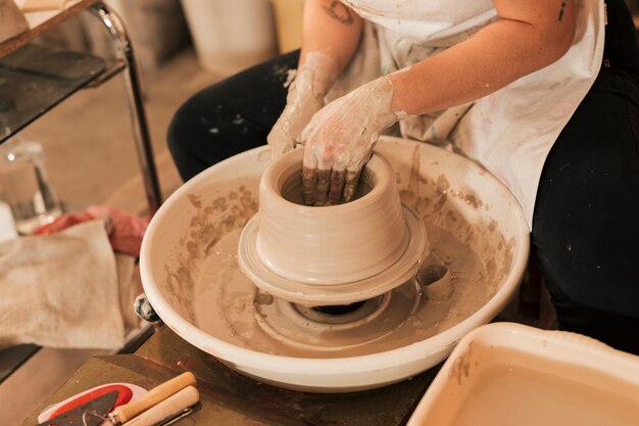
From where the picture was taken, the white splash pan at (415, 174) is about 1.51 m away.
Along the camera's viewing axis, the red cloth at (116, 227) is 1.80 m out.
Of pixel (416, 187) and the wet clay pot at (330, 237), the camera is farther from pixel (416, 187).
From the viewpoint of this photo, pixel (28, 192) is 2.01 m away.
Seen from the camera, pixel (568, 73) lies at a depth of 1.39 m.
